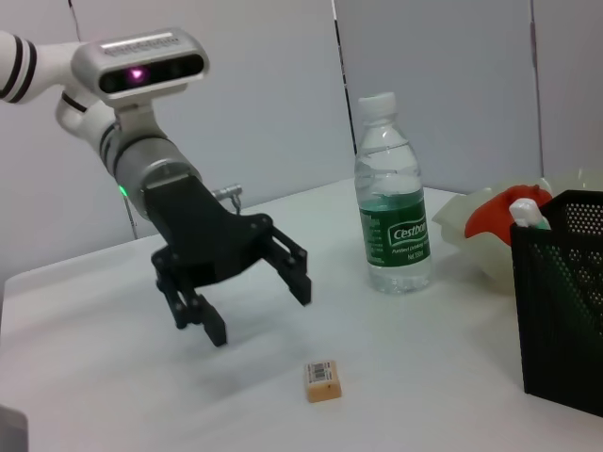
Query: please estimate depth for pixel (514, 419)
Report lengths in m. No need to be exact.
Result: Roughly 0.33 metres from the viewpoint.
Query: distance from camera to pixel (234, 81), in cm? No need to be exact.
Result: About 92 centimetres.
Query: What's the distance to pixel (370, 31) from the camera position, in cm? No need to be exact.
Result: I'd say 89 centimetres.
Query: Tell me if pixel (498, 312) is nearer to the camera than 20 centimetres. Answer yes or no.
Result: No.
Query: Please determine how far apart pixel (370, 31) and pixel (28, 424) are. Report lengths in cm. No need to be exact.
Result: Looks like 72 centimetres.
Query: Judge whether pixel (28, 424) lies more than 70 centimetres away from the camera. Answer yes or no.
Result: No.
